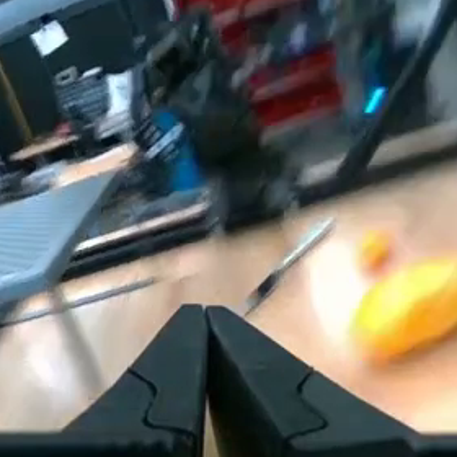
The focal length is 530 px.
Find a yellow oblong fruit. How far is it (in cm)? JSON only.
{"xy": [423, 299], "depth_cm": 36.8}
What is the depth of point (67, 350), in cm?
57.8
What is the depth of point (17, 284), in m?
0.349
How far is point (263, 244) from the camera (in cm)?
67.2
